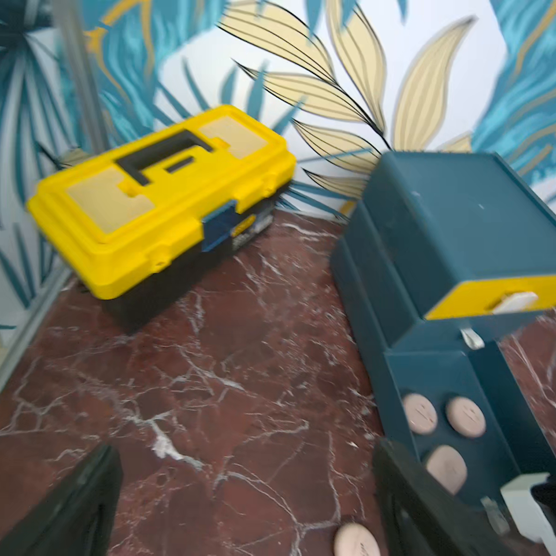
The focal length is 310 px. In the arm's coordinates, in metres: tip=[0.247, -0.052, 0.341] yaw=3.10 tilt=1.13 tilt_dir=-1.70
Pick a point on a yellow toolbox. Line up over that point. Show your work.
Yellow toolbox: pixel (142, 215)
Spot straight below the gripper: (197, 509)
Error right in the image: about -0.094 m
Error up in the image: about 0.255 m
Image right, in the arm's axes = (cos(yaw), sin(yaw)) = (cos(3.10), sin(3.10)) = (-0.999, 0.042)
Image up, in the arm's axes = (-sin(yaw), cos(yaw)) = (-0.042, -0.999)
Move = error right * image right + error up * image up = -0.094 * (-0.999, 0.042) + 0.255 * (-0.042, -0.999) = (0.083, -0.259) m
Goal = tip + move = (0.247, -0.052) + (0.083, -0.259) = (0.330, -0.311) m
Distance to move = sqrt(0.083^2 + (-0.259)^2) = 0.272 m
Already lined up (within 0.02 m)? 0.272 >= 0.02, so no
